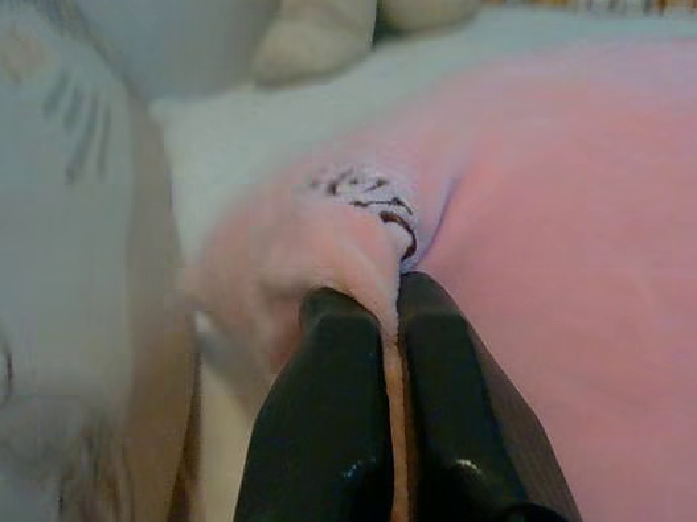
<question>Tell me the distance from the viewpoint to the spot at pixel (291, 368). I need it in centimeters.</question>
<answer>7.1 centimeters</answer>
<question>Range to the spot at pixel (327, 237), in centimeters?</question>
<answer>9.2 centimeters</answer>
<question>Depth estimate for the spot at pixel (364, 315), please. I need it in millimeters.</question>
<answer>79 millimeters</answer>
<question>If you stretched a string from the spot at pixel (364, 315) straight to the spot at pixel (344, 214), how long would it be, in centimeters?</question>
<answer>2.4 centimeters</answer>
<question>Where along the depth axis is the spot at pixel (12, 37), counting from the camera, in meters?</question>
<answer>0.446 meters</answer>
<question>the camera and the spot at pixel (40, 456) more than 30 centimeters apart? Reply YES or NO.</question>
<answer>NO</answer>
